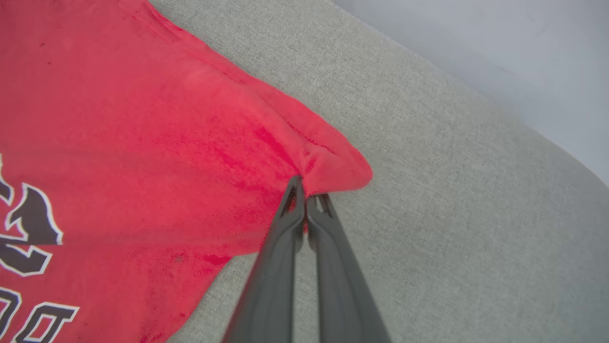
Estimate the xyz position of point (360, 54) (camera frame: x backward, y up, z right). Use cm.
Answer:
(-19.6, 9.7, 4.9)

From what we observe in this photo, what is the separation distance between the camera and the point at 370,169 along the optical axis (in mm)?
175

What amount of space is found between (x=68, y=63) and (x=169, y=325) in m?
0.19

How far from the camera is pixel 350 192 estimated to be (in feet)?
0.57

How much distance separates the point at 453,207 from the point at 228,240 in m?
0.18

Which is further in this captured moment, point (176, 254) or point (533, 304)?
point (533, 304)

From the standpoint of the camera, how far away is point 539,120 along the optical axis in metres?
0.38

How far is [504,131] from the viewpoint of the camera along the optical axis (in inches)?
8.24

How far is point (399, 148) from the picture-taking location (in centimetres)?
18.6

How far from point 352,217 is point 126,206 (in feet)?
0.50

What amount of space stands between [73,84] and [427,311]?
0.30 m

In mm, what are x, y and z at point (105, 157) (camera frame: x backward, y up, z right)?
(-149, 7, -130)

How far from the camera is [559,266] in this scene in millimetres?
199

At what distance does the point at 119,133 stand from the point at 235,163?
8.0 centimetres

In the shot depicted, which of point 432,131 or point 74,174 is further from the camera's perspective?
point 432,131

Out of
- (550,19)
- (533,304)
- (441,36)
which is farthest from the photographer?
(441,36)

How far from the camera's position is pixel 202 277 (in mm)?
155

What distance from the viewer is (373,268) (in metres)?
0.17

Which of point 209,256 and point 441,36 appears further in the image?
point 441,36

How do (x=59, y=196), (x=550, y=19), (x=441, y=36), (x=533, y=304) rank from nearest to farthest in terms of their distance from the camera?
1. (x=59, y=196)
2. (x=533, y=304)
3. (x=550, y=19)
4. (x=441, y=36)

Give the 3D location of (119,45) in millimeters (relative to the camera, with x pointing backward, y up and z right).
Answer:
(-160, 87, -131)

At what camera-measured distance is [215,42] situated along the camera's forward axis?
17.5 cm

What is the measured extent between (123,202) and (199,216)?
0.05 metres
